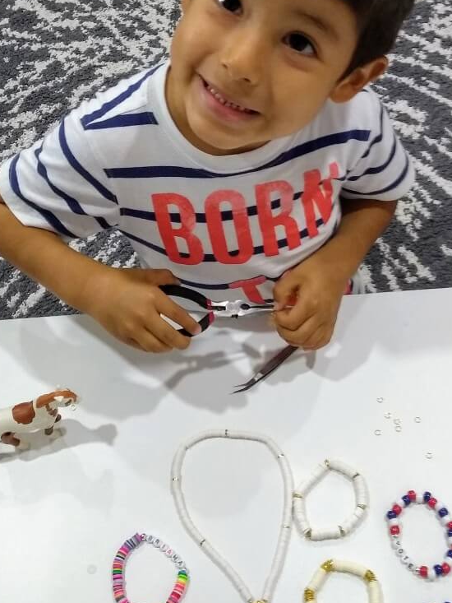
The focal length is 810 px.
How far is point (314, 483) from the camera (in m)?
0.586
